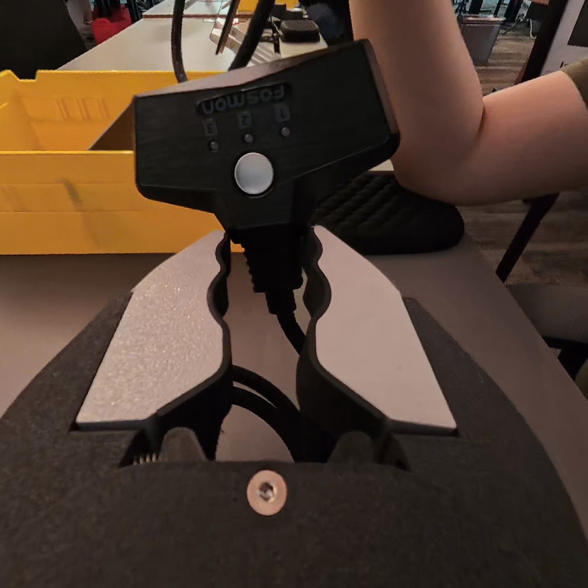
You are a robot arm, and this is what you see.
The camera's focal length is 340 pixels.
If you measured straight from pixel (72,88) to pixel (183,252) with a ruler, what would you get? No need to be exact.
0.39 metres

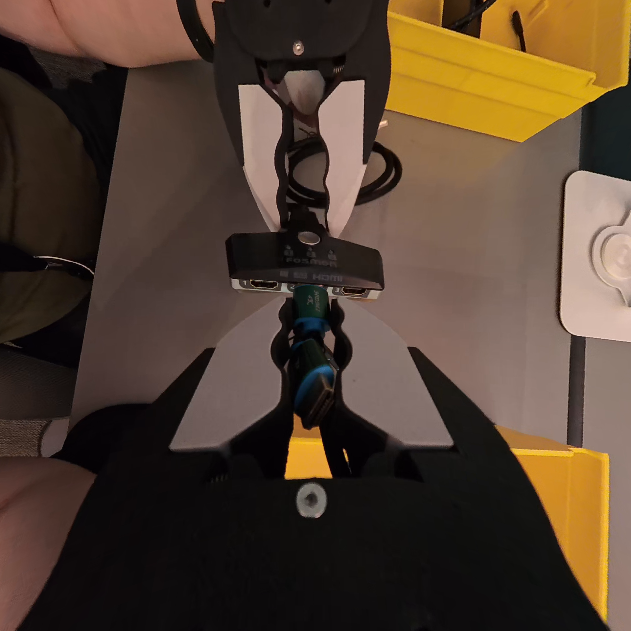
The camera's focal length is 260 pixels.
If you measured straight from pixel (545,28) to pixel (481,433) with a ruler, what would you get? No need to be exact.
0.54 metres

